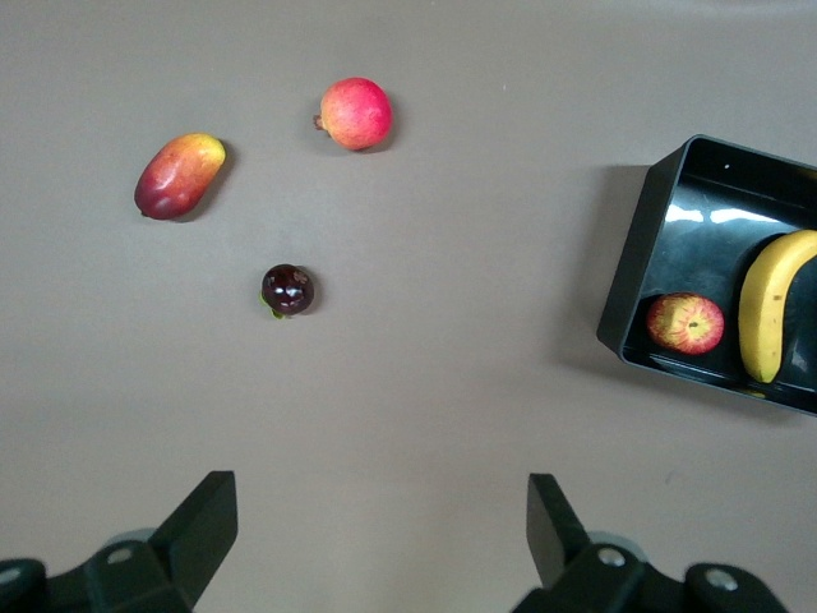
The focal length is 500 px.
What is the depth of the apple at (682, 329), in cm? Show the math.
Physical span ~ 6.7 cm
Opposite edges: (676, 352), (694, 294)
Span in the image = sqrt((694 - 676)**2 + (352 - 294)**2) = 61 px
Distance = focal length * physical span / span in the image = 500 * 6.7 / 61 = 54.9 cm
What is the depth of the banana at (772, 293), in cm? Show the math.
Physical span ~ 16.8 cm
Opposite edges: (747, 371), (792, 233)
Span in the image = sqrt((792 - 747)**2 + (371 - 233)**2) = 145 px
Distance = focal length * physical span / span in the image = 500 * 16.8 / 145 = 57.9 cm
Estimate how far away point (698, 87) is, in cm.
57.8
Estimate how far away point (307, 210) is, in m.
0.606
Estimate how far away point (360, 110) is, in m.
0.526
